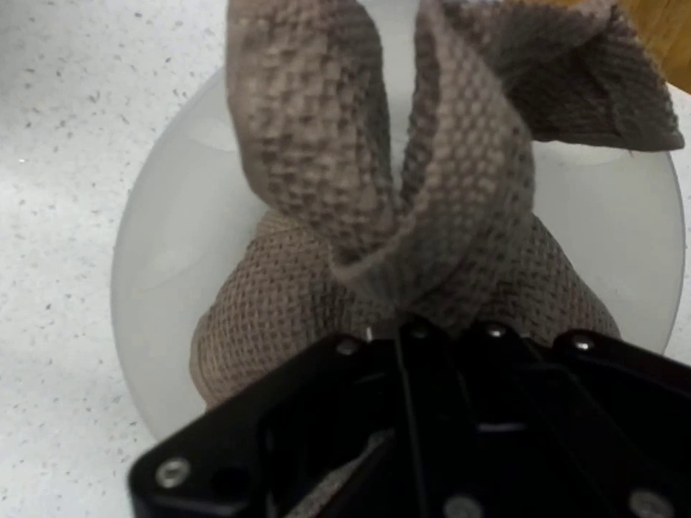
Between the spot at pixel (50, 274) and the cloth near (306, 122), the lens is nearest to the cloth near (306, 122).
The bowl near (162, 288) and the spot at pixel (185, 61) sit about 0.107 m from each other.
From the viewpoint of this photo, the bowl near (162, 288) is 0.179 m away.
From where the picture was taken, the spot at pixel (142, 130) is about 0.231 m away.
